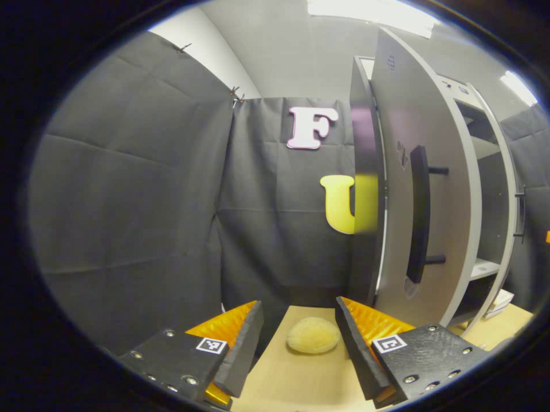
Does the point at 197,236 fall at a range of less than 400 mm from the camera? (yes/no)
no
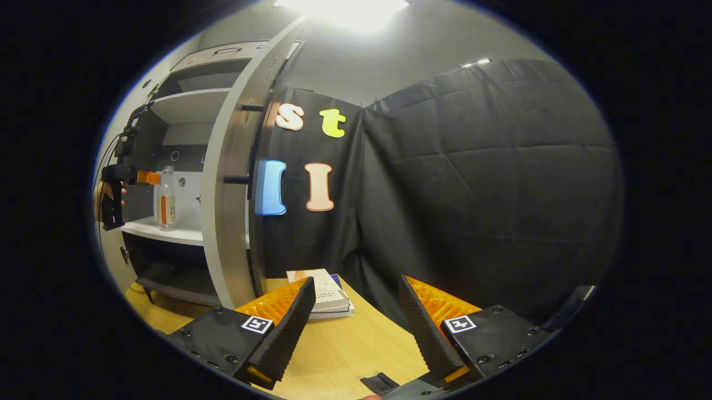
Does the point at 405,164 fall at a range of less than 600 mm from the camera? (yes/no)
no
